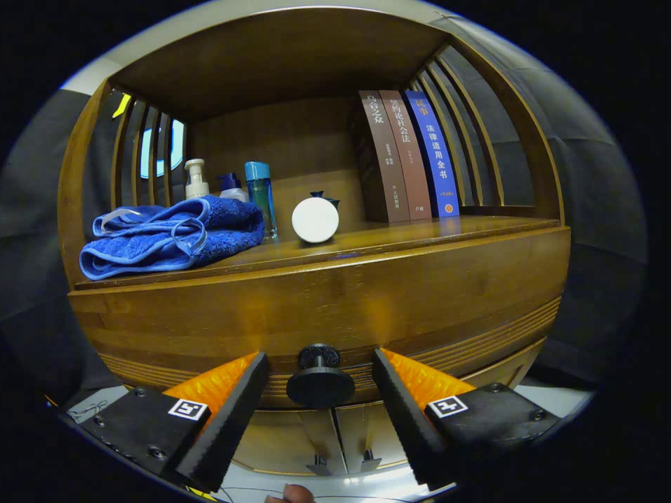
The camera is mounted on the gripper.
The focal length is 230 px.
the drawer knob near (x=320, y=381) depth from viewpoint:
0.104 m
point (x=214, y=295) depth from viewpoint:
0.122 m
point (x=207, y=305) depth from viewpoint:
0.123 m
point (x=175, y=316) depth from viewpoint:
0.121 m
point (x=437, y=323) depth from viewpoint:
0.144 m
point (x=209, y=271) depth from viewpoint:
0.130 m
